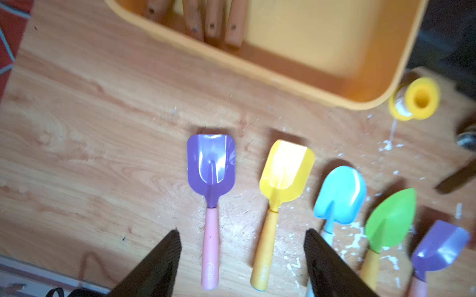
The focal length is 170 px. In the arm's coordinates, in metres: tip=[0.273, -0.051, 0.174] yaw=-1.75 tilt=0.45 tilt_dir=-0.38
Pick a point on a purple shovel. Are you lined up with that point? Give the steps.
Purple shovel: at (210, 149)
Where the gripper would land: (230, 177)
Offset right in the picture ≈ -0.029 m
Offset up in the picture ≈ 0.040 m
Picture right, in the arm's axes = (cos(yaw), sin(yaw)) = (cos(-1.75), sin(-1.75)) = (-0.178, -0.984)
Picture up, in the arm's axes = (-sin(yaw), cos(yaw)) = (0.984, -0.178)
Move = offset right × picture right + offset up × picture up = -0.029 × (-0.178, -0.984) + 0.040 × (0.984, -0.178) = (0.045, 0.021) m
New position = tip + move = (0.273, -0.051) + (0.045, 0.021) = (0.318, -0.030) m
Distance to move = √(0.045² + 0.021²) = 0.050 m
Lined up (within 0.02 m)? 0.050 ≥ 0.02, so no
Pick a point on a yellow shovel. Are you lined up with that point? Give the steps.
Yellow shovel: at (290, 162)
Where the gripper would land: (230, 177)
Offset right in the picture ≈ 0.087 m
Offset up in the picture ≈ 0.021 m
Picture right, in the arm's axes = (cos(yaw), sin(yaw)) = (cos(-1.75), sin(-1.75)) = (-0.178, -0.984)
Picture up, in the arm's axes = (-sin(yaw), cos(yaw)) = (0.984, -0.178)
Move = offset right × picture right + offset up × picture up = 0.087 × (-0.178, -0.984) + 0.021 × (0.984, -0.178) = (0.005, -0.089) m
New position = tip + move = (0.273, -0.051) + (0.005, -0.089) = (0.278, -0.140) m
Distance to move = √(0.005² + (-0.089)²) = 0.089 m
Lined up (within 0.02 m)? 0.089 ≥ 0.02, so no
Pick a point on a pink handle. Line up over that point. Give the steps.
Pink handle: at (210, 236)
Where the gripper would land: (230, 177)
Offset right in the picture ≈ -0.029 m
Offset up in the picture ≈ -0.079 m
Picture right, in the arm's axes = (cos(yaw), sin(yaw)) = (cos(-1.75), sin(-1.75)) = (-0.178, -0.984)
Picture up, in the arm's axes = (-sin(yaw), cos(yaw)) = (0.984, -0.178)
Move = offset right × picture right + offset up × picture up = -0.029 × (-0.178, -0.984) + (-0.079) × (0.984, -0.178) = (-0.073, 0.043) m
New position = tip + move = (0.273, -0.051) + (-0.073, 0.043) = (0.200, -0.008) m
Distance to move = √((-0.073)² + 0.043²) = 0.085 m
Lined up to begin with (within 0.02 m)? 0.085 ≥ 0.02, so no
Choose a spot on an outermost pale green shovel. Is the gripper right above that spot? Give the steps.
Outermost pale green shovel: at (389, 222)
Where the gripper would land: (230, 177)
Offset right in the picture ≈ 0.260 m
Offset up in the picture ≈ -0.076 m
Picture right, in the arm's axes = (cos(yaw), sin(yaw)) = (cos(-1.75), sin(-1.75)) = (-0.178, -0.984)
Picture up, in the arm's axes = (-sin(yaw), cos(yaw)) = (0.984, -0.178)
Move = offset right × picture right + offset up × picture up = 0.260 × (-0.178, -0.984) + (-0.076) × (0.984, -0.178) = (-0.121, -0.242) m
New position = tip + move = (0.273, -0.051) + (-0.121, -0.242) = (0.152, -0.293) m
Distance to move = √((-0.121)² + (-0.242)²) = 0.271 m
Lined up (within 0.02 m)? 0.271 ≥ 0.02, so no
